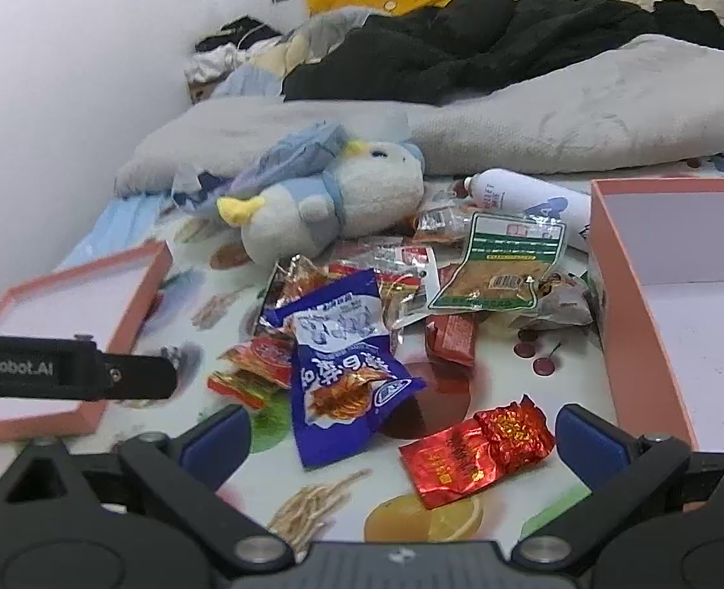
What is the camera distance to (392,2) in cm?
158.5

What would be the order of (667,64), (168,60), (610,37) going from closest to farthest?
(667,64), (610,37), (168,60)

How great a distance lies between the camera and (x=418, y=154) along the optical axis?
0.622 m

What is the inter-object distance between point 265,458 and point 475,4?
890 millimetres

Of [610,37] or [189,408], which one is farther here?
[610,37]

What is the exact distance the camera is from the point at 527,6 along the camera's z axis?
85.4 centimetres

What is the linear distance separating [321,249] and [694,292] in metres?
0.405

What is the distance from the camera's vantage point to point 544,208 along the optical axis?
485 millimetres

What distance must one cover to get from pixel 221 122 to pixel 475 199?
0.559 meters

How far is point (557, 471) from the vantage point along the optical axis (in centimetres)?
29.8

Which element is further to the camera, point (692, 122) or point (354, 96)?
point (354, 96)

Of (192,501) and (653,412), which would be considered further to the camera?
(653,412)

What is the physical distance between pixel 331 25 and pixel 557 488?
147.0 cm

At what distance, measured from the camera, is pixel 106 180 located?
54.17 inches

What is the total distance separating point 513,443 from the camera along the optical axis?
0.306m

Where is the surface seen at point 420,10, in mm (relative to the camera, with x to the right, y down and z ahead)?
(120, -635, 950)

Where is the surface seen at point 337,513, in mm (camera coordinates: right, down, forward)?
(-19, 147, 306)

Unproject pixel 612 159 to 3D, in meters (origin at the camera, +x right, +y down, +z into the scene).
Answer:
(0.330, -0.182, 0.569)

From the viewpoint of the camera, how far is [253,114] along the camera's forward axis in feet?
2.785

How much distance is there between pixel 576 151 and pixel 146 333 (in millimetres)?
586

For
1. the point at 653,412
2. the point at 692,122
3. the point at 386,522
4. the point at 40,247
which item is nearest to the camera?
the point at 653,412

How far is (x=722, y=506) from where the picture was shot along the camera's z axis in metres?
0.053

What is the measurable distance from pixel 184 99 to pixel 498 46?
1.423 meters
